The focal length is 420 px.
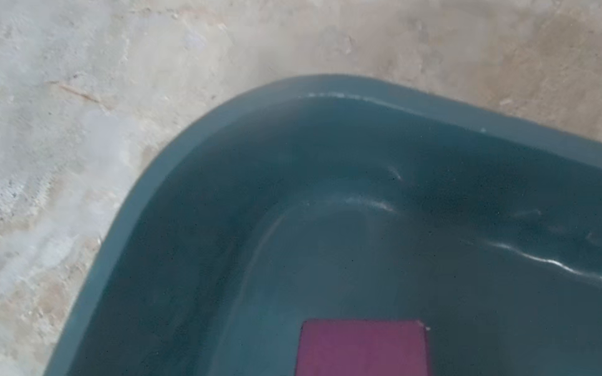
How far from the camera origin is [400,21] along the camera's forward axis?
165 mm

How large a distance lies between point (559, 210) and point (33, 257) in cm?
19.3

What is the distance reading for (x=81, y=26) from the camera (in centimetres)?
20.0

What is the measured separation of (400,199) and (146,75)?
118 millimetres

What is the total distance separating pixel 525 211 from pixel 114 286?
0.11 meters

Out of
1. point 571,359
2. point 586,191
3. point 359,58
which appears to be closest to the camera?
point 586,191

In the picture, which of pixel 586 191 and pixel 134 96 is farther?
pixel 134 96

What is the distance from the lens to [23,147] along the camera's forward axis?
7.71 inches

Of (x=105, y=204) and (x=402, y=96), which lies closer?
(x=402, y=96)

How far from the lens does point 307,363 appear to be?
0.09 m

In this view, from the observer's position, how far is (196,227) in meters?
0.12

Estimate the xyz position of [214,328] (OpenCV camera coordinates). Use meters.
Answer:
(-0.027, 0.044, 0.152)

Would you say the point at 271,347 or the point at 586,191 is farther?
the point at 271,347

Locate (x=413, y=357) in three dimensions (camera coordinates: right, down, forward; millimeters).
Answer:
(23, 32, 85)

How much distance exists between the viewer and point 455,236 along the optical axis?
0.15 metres

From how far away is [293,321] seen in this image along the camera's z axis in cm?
15.7

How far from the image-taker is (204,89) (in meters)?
0.18

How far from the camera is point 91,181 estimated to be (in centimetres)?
18.6

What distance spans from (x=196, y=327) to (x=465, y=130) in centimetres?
10.2

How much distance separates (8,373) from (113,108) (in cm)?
10.0

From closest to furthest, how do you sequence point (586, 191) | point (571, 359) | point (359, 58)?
point (586, 191) < point (571, 359) < point (359, 58)

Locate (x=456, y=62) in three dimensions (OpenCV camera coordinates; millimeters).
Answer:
(63, -47, 157)

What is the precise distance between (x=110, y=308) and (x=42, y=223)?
10.2 centimetres
